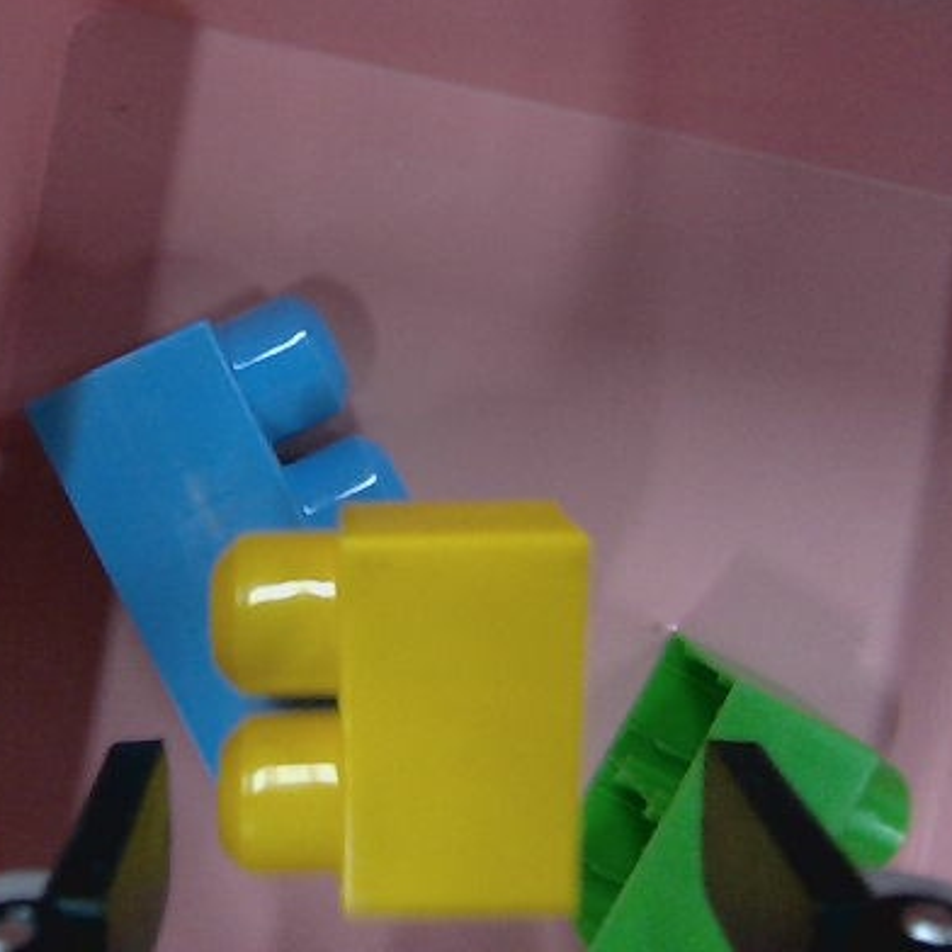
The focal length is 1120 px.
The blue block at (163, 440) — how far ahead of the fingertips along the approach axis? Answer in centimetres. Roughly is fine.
6
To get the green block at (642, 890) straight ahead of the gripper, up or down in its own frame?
down
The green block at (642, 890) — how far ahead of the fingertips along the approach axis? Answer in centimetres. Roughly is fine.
7
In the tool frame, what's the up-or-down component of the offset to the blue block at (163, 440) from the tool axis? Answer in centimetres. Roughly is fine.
4 up
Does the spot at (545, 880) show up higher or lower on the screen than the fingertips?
lower
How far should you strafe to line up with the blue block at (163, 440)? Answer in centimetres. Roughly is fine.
5 to the left
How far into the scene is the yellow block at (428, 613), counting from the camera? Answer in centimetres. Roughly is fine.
16
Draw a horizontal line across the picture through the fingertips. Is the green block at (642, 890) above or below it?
below
